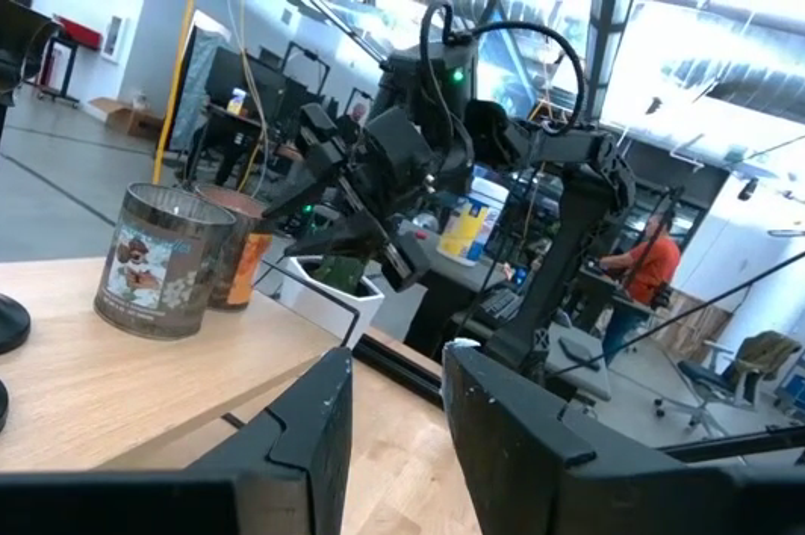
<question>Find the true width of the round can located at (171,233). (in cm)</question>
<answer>I'd estimate 6.7 cm.</answer>
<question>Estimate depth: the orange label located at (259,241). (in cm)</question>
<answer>It's about 41.4 cm away.</answer>
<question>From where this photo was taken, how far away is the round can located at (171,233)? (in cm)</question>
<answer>The camera is 31.1 cm from the round can located at (171,233).</answer>
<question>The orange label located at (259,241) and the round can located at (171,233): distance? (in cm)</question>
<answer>roughly 10.9 cm</answer>
